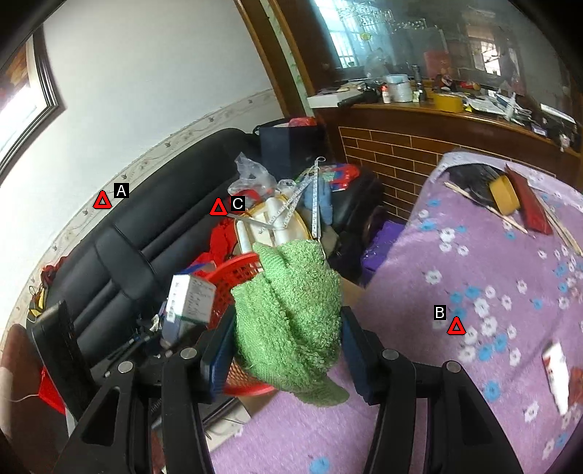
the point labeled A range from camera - 87.5cm
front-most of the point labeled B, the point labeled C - the point labeled B
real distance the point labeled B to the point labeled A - 142.3cm
